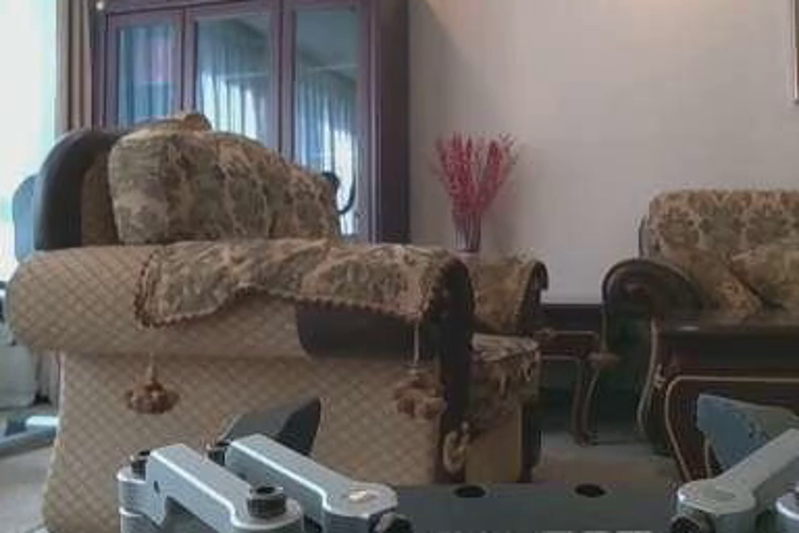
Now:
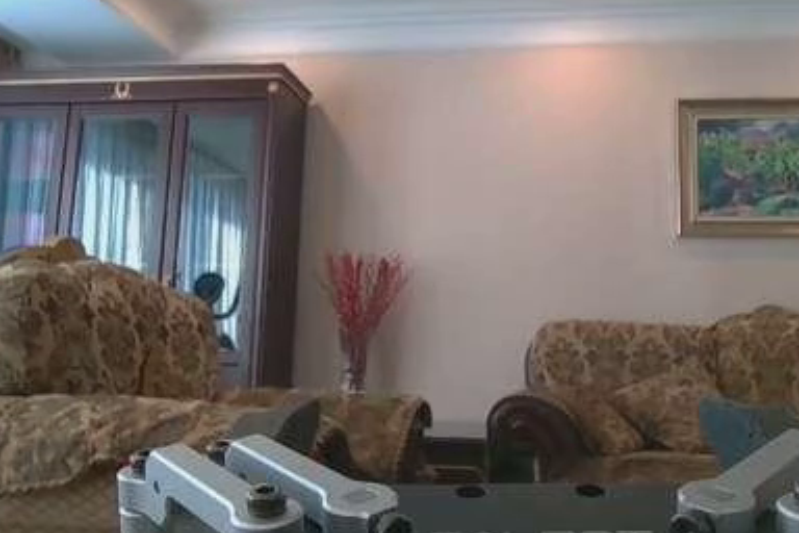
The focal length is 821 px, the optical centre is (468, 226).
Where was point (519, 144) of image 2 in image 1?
[624, 17]
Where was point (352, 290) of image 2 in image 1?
[463, 173]
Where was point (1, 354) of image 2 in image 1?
[147, 207]
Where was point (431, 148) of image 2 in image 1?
[535, 28]
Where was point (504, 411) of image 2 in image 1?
[619, 276]
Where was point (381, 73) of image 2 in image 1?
out of view
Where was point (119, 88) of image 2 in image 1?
out of view
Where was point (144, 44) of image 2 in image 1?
out of view
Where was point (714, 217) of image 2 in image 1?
out of view
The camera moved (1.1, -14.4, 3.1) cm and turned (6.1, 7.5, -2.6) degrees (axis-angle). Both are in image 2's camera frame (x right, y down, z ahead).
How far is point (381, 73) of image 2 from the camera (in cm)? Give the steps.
Match in image 1: out of view, so can't triangulate
Estimated depth ~ 395.5 cm
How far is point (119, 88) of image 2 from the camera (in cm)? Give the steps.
Match in image 1: out of view, so can't triangulate
Estimated depth ~ 363.9 cm
